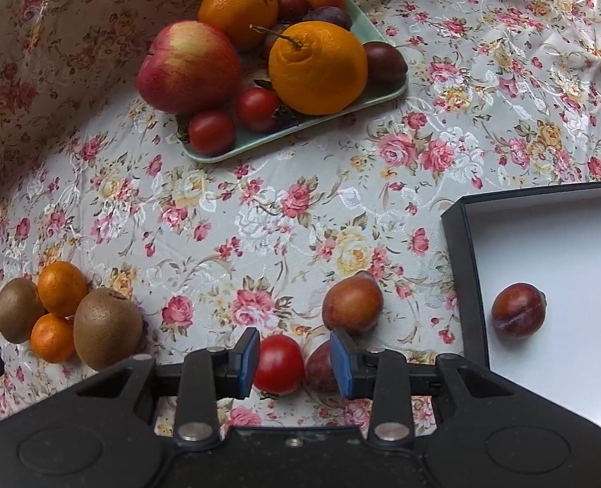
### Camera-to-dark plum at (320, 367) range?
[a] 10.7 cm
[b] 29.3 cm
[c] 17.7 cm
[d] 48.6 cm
[c]

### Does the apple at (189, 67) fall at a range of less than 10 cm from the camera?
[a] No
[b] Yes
[a]

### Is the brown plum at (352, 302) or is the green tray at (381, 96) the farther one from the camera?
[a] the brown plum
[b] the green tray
[b]

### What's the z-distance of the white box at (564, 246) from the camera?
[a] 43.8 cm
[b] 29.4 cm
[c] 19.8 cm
[c]

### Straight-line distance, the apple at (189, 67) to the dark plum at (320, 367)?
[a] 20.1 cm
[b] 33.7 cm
[a]

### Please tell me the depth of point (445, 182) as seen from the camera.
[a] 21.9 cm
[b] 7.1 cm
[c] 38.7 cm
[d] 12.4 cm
[a]

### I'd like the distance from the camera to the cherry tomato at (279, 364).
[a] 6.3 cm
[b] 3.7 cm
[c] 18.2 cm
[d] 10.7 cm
[c]

